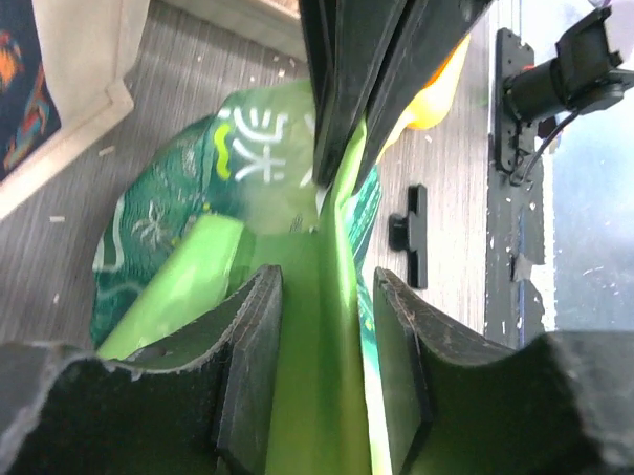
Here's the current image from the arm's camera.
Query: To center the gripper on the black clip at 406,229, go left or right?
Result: Right.
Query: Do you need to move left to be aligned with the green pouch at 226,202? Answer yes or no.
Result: Yes.
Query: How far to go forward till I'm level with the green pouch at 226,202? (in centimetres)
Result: 3.6 cm.
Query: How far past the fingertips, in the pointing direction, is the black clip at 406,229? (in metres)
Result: 0.161 m.
